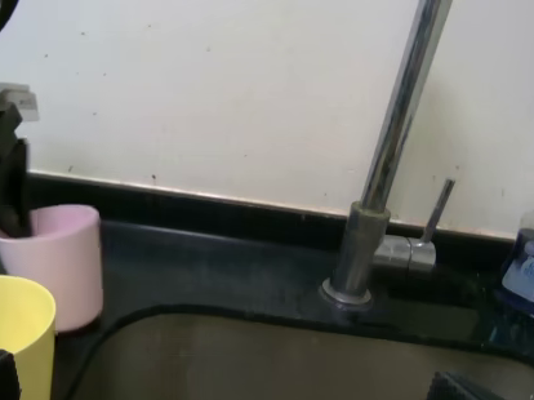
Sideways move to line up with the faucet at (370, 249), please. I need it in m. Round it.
For the faucet at (370, 249): 0.10 m to the right.

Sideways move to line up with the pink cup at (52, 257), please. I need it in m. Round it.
For the pink cup at (52, 257): 0.12 m to the left.

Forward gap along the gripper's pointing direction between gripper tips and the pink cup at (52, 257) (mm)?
I'd say 136 mm.

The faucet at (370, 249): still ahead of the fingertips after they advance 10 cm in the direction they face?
yes

